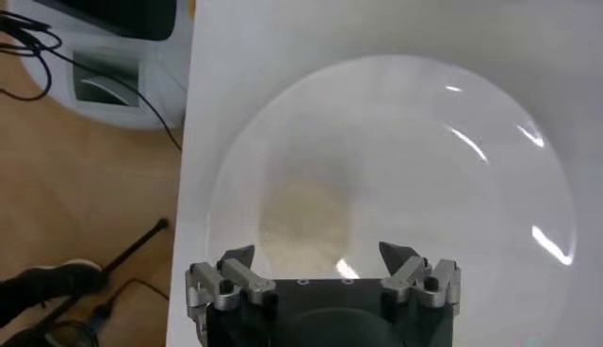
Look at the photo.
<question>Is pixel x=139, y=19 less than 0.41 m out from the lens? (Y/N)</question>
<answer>N</answer>
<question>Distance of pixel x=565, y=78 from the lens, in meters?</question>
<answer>About 0.274 m</answer>
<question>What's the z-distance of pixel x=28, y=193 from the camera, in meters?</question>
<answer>About 1.049 m</answer>
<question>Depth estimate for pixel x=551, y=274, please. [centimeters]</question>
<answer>About 27.7 cm</answer>
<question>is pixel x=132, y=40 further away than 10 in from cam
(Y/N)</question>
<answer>Y</answer>
